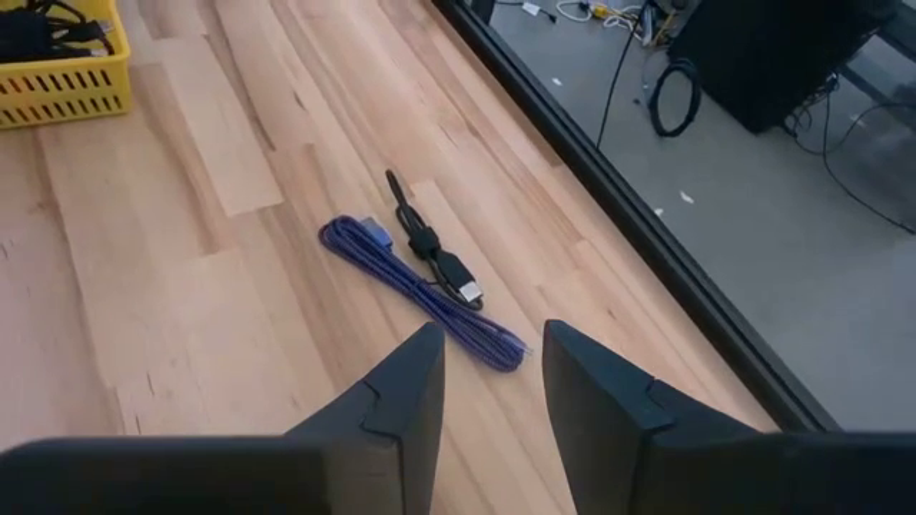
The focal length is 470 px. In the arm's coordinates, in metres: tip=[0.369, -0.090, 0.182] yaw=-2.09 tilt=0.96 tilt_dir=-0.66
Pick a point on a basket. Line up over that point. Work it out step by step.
Basket: at (62, 90)
Spot straight below the gripper: (401, 475)
Offset right in the image ≈ -0.253 m
Offset up in the image ≈ 0.224 m
Image right, in the arm's axes = (cos(yaw), sin(yaw)) = (cos(-2.09), sin(-2.09)) = (-0.496, -0.868)
Image up, in the arm's axes = (-sin(yaw), cos(yaw)) = (0.868, -0.496)
Move = offset right × image right + offset up × image up = -0.253 × (-0.496, -0.868) + 0.224 × (0.868, -0.496) = (0.320, 0.108) m
Target = tip + move = (0.369, -0.090) + (0.320, 0.108) = (0.689, 0.018) m
Length of the move = √(0.320² + 0.108²) = 0.338 m
Lined up to begin with (within 0.02 m)? 0.338 ≥ 0.02, so no
